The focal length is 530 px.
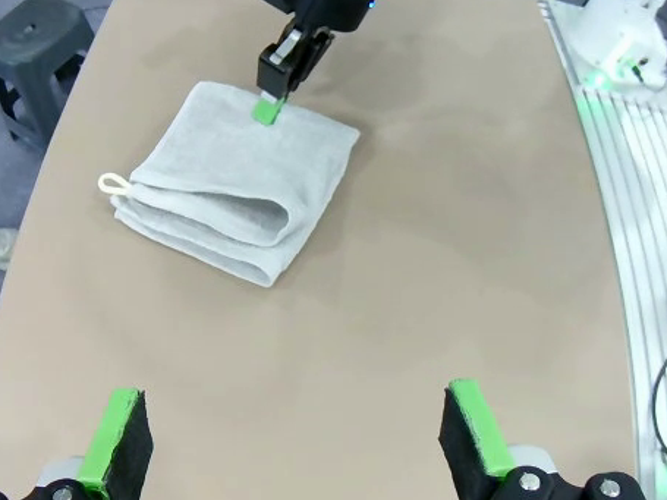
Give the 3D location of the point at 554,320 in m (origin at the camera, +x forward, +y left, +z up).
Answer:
(0.468, -0.208, -0.065)

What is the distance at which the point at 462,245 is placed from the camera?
19.38 inches

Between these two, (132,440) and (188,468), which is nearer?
(132,440)

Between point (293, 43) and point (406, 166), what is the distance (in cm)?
17.4

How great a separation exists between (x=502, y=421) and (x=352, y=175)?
0.268m

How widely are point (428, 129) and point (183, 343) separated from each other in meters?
0.331

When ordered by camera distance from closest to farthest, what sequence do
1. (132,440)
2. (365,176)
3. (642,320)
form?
(132,440)
(365,176)
(642,320)

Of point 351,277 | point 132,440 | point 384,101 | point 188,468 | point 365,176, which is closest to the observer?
point 132,440

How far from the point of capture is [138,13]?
60.1 cm

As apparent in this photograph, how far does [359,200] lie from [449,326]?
0.474ft

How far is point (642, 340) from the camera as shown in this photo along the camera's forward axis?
622 millimetres

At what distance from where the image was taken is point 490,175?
0.534 m

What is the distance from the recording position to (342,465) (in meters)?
0.393

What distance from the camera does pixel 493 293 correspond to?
0.474m

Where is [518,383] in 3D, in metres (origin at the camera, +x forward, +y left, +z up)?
(0.437, -0.163, -0.116)

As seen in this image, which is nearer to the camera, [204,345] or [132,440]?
[132,440]

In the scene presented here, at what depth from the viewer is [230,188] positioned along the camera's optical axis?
18.43 inches

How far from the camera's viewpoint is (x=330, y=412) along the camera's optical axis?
0.411 m

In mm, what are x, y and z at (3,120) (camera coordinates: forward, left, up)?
(1583, 1153, 460)

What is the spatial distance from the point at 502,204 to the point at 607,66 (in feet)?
1.672

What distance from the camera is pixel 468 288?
0.474 metres

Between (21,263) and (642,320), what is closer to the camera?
(21,263)

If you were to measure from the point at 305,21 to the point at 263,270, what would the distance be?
0.215 m
